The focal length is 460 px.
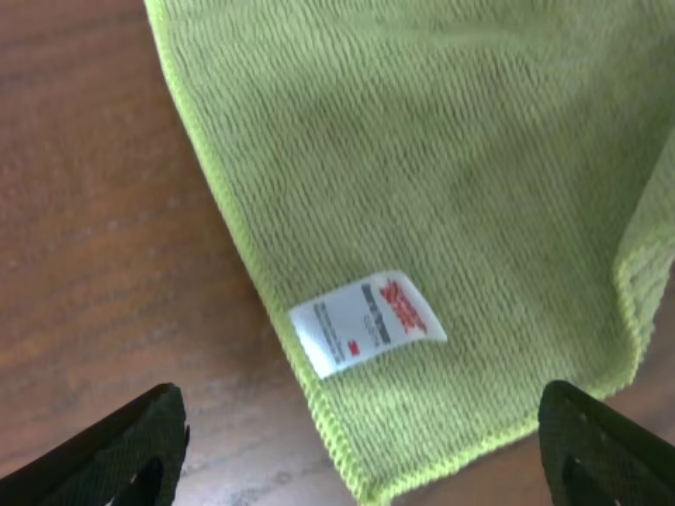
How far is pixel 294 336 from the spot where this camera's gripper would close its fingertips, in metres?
0.04

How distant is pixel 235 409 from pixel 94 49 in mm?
108

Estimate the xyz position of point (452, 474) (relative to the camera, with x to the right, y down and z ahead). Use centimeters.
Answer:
(3.2, 6.2, 12.6)

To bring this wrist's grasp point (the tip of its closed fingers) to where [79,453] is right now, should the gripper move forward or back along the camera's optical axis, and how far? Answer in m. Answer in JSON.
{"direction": "back", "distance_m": 0.025}

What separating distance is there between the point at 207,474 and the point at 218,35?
0.12 meters

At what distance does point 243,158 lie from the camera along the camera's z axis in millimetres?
128

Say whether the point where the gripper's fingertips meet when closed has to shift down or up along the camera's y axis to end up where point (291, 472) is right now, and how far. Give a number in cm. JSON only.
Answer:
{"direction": "down", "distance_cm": 2.6}

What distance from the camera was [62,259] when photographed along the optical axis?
12.9cm

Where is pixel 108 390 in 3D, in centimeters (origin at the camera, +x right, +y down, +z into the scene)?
(-6.3, 3.8, 12.8)

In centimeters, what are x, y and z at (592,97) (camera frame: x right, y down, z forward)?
(7.2, -4.4, 12.5)

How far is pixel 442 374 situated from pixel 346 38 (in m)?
0.10

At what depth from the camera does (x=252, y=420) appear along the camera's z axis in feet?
0.42

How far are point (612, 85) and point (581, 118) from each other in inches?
0.53

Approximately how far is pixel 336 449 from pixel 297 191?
0.07 m

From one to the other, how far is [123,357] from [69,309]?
0.02 metres

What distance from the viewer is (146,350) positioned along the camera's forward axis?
0.13m

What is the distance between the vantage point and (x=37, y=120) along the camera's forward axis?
129 millimetres

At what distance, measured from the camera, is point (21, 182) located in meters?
0.13

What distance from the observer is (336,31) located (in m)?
0.13

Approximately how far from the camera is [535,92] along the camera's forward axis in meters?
0.13

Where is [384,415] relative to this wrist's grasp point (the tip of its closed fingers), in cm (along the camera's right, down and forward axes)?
(0.9, 1.0, 2.9)

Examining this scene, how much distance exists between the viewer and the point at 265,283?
0.13 meters
